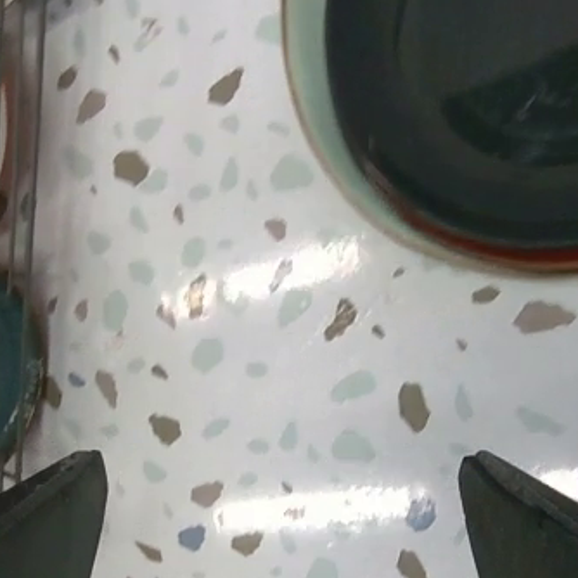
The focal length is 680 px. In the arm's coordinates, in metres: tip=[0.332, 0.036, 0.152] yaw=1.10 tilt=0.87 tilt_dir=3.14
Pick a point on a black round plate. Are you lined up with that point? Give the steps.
Black round plate: at (551, 78)
Spot straight below the gripper: (447, 390)
Offset right in the picture ~ 0.039 m
Offset up in the picture ~ 0.104 m
Picture right, in the arm's axes = (cos(yaw), sin(yaw)) = (cos(1.10), sin(1.10)) = (0.454, 0.891)
Picture up, in the arm's axes = (-sin(yaw), cos(yaw)) = (-0.891, 0.454)
Move = offset right * picture right + offset up * picture up = 0.039 * (0.454, 0.891) + 0.104 * (-0.891, 0.454) = (-0.075, 0.082) m
New position = tip + move = (0.332, 0.036) + (-0.075, 0.082) = (0.257, 0.118) m
Length of the move = sqrt((-0.075)**2 + 0.082**2) = 0.111 m
Lined up (within 0.02 m)? 0.111 >= 0.02, so no
